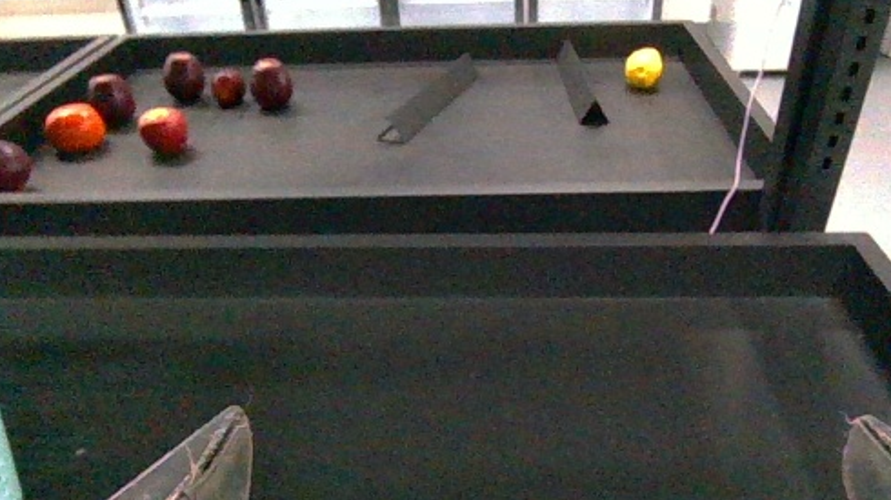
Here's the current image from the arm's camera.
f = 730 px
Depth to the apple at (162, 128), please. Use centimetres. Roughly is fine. 109 cm.
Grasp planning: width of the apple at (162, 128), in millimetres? 68 mm.
